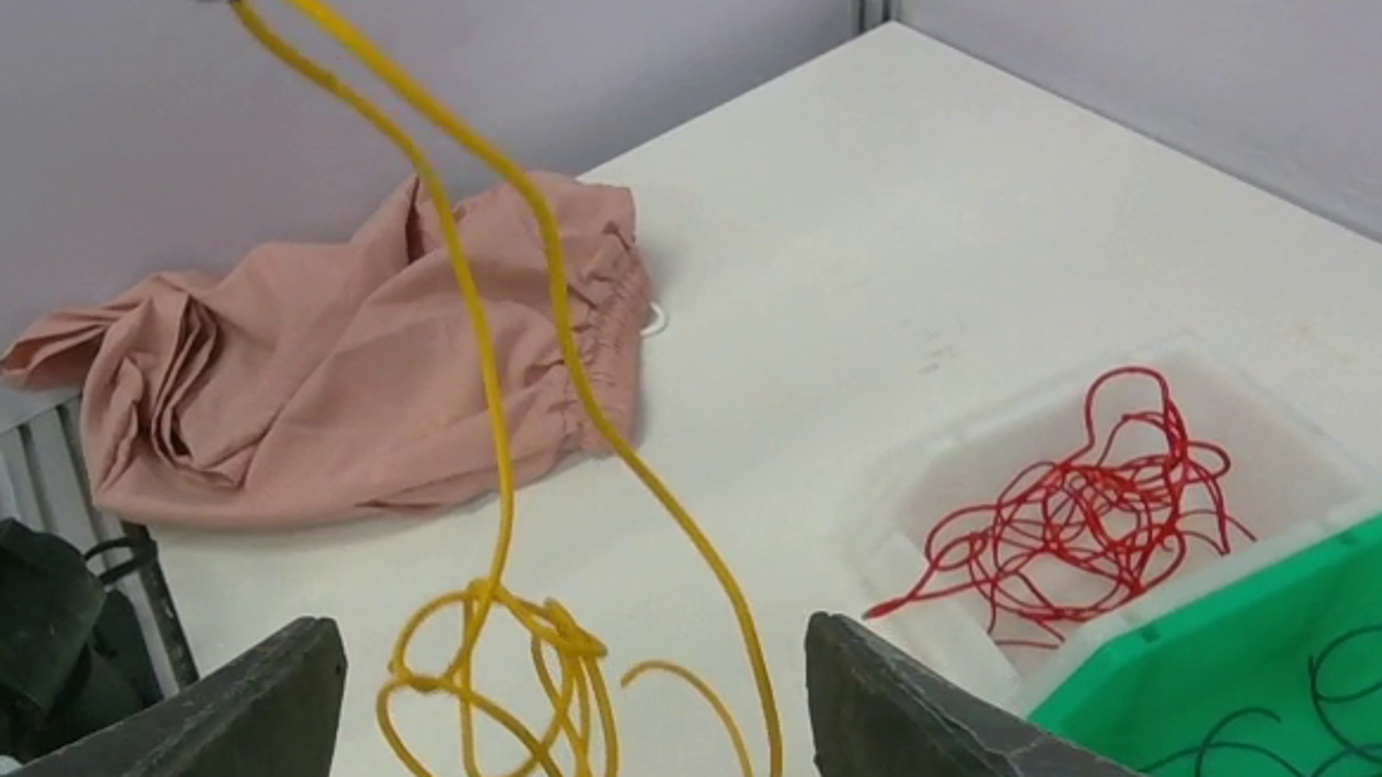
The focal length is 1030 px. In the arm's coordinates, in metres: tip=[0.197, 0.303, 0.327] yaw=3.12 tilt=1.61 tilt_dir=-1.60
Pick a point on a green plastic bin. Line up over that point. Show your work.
Green plastic bin: pixel (1207, 669)
Where the gripper would land: below the picture
Error right in the picture ≈ 0.204 m
Error up in the picture ≈ 0.138 m
Picture right, in the arm's axes = (cos(yaw), sin(yaw)) = (cos(3.12), sin(3.12)) = (-1.000, 0.022)
Picture up, in the arm's axes = (-sin(yaw), cos(yaw)) = (-0.022, -1.000)
Move = error right × picture right + error up × picture up = 0.204 × (-1.000, 0.022) + 0.138 × (-0.022, -1.000) = (-0.207, -0.134) m
Goal = tip + move = (0.197, 0.303) + (-0.207, -0.134) = (-0.010, 0.169) m
Length of the move = √((-0.207)² + (-0.134)²) = 0.247 m
Lined up already (within 0.02 m)? 0.247 ≥ 0.02, so no
